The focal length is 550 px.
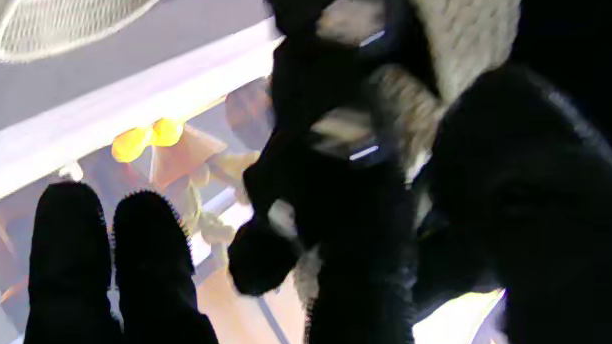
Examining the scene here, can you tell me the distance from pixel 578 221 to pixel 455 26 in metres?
0.081

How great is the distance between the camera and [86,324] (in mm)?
97

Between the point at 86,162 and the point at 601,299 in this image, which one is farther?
the point at 86,162

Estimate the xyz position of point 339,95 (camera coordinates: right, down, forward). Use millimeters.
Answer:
(7, -19, 142)

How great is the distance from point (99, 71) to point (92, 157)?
9.5 centimetres

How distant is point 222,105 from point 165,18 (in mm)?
120

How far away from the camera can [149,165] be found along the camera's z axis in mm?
534

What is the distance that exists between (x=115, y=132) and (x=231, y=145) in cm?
15.5

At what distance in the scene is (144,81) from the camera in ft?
1.848

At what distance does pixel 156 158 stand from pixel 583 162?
1.645 feet

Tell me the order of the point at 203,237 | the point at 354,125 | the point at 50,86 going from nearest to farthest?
the point at 354,125 → the point at 50,86 → the point at 203,237

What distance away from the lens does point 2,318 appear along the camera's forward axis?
0.376 meters

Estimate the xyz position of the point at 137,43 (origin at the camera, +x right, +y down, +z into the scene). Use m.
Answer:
(-0.182, -0.140, 0.576)

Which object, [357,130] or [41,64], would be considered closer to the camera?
[357,130]

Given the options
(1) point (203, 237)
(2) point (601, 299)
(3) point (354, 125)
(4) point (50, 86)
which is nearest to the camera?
(2) point (601, 299)

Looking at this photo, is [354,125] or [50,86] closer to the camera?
[354,125]

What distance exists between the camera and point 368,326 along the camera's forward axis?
0.397 feet

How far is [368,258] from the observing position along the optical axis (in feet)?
0.430

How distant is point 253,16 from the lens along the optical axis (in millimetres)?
746

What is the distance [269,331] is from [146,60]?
0.318m

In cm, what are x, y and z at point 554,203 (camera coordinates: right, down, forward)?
(2.9, 0.4, 7.5)

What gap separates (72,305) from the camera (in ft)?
0.320

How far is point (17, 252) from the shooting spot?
402 millimetres
